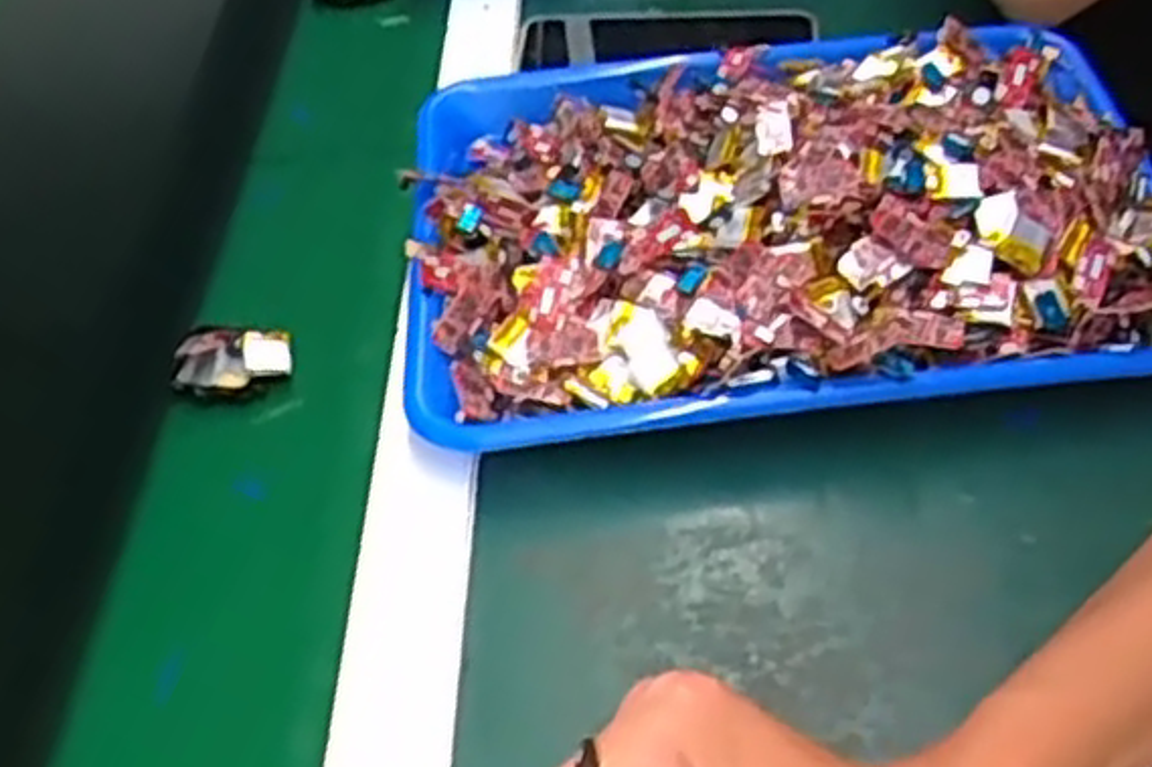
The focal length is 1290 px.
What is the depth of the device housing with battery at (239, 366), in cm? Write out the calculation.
Opposite edges: (173, 361), (293, 361)
Physical size ≈ 5.2 cm
Size in pixels = 293 − 173 = 120 px
Depth = focal length × physical size ÷ size in pixels = 1290 × 5.2 ÷ 120 = 55.9 cm
